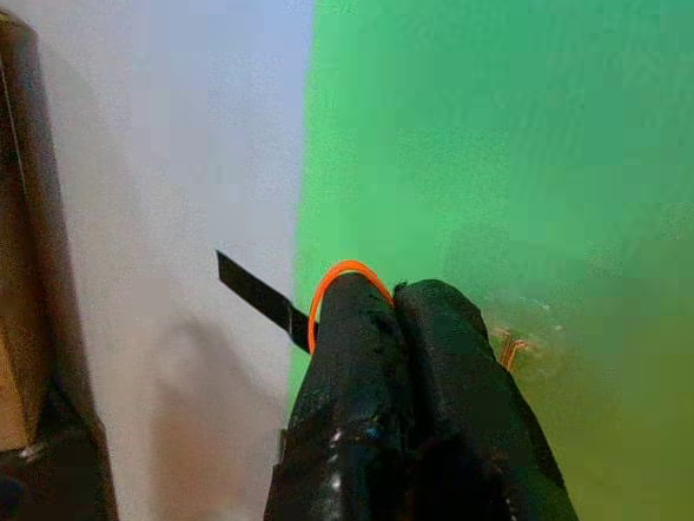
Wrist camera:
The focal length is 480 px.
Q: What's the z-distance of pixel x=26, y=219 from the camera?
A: 49.6 cm
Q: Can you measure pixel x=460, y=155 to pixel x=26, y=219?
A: 51.7 cm
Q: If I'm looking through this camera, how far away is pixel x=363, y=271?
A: 16.0 cm
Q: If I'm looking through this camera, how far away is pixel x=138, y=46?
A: 25.5 cm
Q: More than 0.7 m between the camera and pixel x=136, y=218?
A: no
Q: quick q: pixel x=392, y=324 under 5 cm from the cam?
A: no
